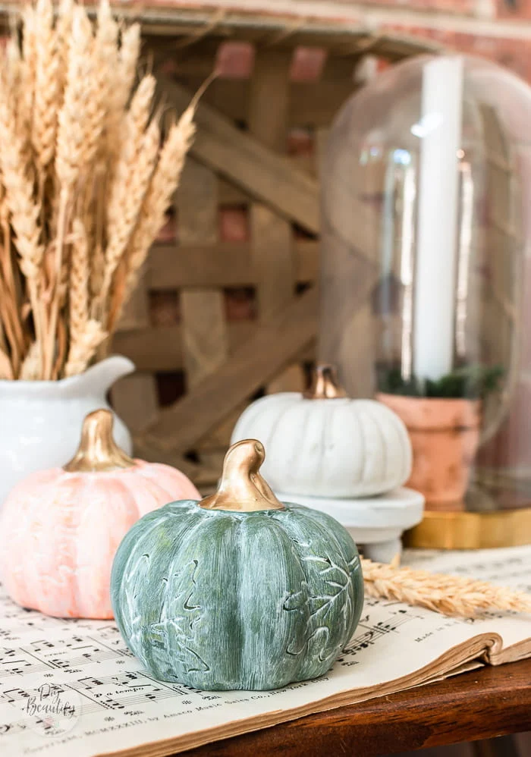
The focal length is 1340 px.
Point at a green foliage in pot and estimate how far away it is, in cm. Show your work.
Pixel: (447, 384)
Endpoints: (378, 385), (500, 379)
Size in pixels = sqrt((500 - 378)^2 + (385 - 379)^2) = 122 px
Actual size: about 7.2 cm
Distance from the camera = focal length * actual size / size in pixels = 1340 * 7.2 / 122 = 79.1 cm
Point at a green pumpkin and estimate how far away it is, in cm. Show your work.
Pixel: (236, 585)
Endpoints: (111, 590), (361, 581)
Size in pixels = sqrt((361 - 111)^2 + (590 - 581)^2) = 250 px
Actual size: about 10.3 cm
Distance from the camera = focal length * actual size / size in pixels = 1340 * 10.3 / 250 = 55.2 cm
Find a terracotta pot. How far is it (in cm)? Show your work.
Pixel: (440, 445)
Endpoints: (429, 398), (452, 509)
Size in pixels = sqrt((452 - 429)^2 + (509 - 398)^2) = 113 px
Actual size: about 6.6 cm
Distance from the camera = focal length * actual size / size in pixels = 1340 * 6.6 / 113 = 78.3 cm
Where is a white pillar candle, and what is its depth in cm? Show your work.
Pixel: (437, 218)
Endpoints: (432, 377), (444, 58)
Size in pixels = sqrt((444 - 432)^2 + (377 - 58)^2) = 319 px
Actual size: about 19.0 cm
Distance from the camera = focal length * actual size / size in pixels = 1340 * 19.0 / 319 = 79.8 cm
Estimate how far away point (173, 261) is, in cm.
89.2
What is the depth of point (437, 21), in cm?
97.1
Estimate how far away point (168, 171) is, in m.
0.739
